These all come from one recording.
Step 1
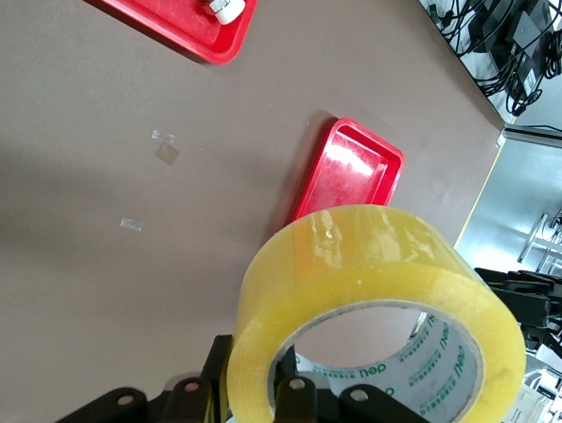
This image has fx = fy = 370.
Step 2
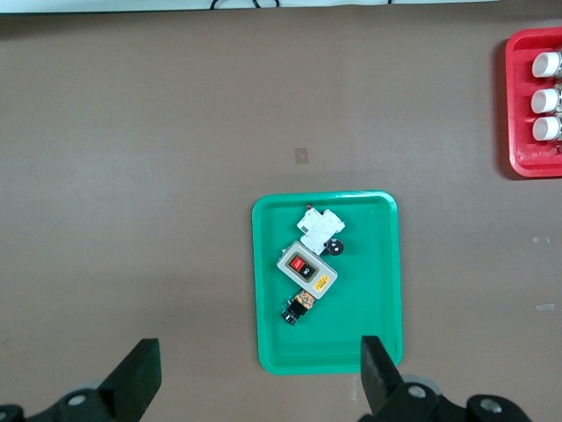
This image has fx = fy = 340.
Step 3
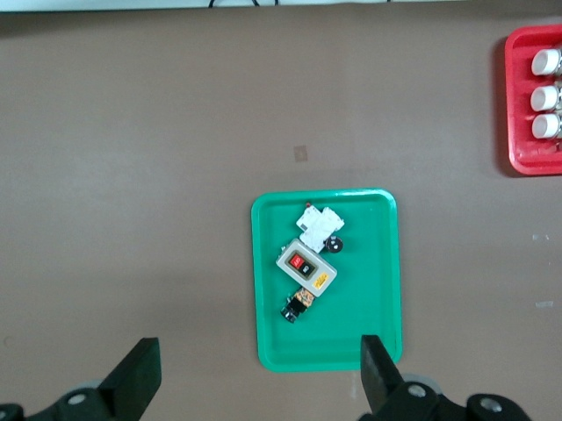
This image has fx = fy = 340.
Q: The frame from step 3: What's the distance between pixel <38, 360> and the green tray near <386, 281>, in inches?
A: 27.4
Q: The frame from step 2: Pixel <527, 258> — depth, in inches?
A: 25.0
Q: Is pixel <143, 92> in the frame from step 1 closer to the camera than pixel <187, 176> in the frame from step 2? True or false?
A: true
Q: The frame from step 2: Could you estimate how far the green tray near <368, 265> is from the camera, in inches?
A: 25.2
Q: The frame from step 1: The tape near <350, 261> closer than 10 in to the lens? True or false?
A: true
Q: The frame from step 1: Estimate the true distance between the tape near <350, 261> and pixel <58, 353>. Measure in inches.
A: 22.2
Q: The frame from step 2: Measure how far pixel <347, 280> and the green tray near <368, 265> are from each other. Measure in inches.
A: 2.0
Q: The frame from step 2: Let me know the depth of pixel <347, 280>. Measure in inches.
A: 25.3
